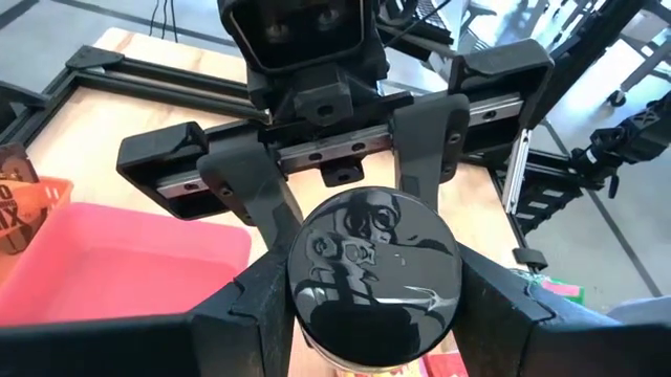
the spot at (x=491, y=302)/the spot at (x=18, y=312) closer to camera = spot at (x=491, y=302)
depth reading for the spot at (x=36, y=242) (centimetres) = 29.9
the spot at (x=631, y=231) camera range (centimetres) = 202.8
dist the spot at (x=631, y=231) to the spot at (x=36, y=242) (centimetres) = 268.2
lens-to-spot at (x=392, y=137) distance (centimetres) = 13.3
